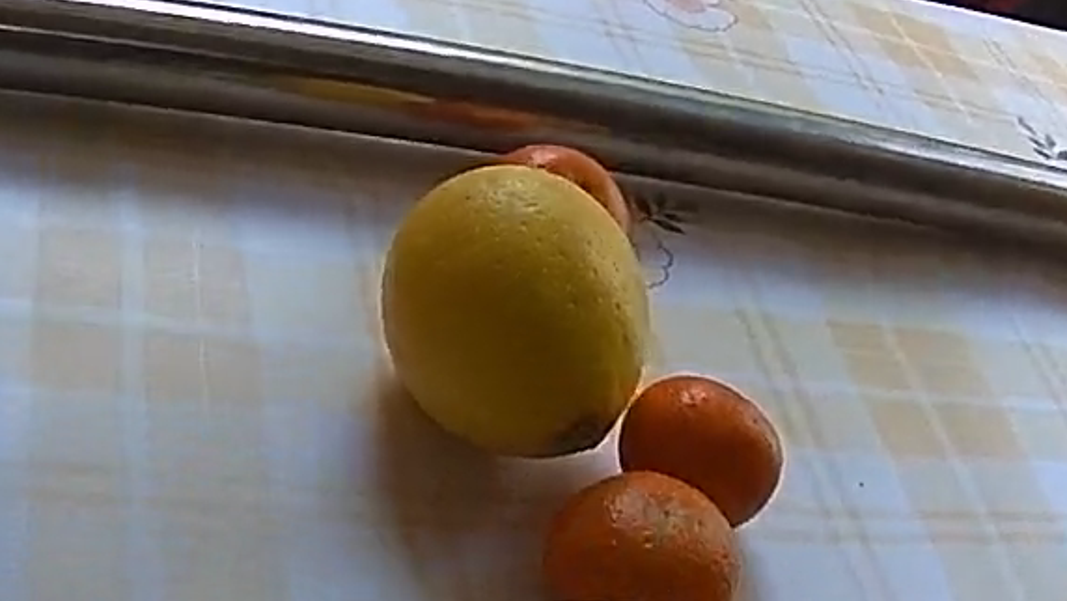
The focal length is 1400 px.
The estimated width of the yellow lemon at (510, 286) is 5.3 centimeters.
The range from the camera to the yellow lemon at (510, 286) is 27.1 centimeters.
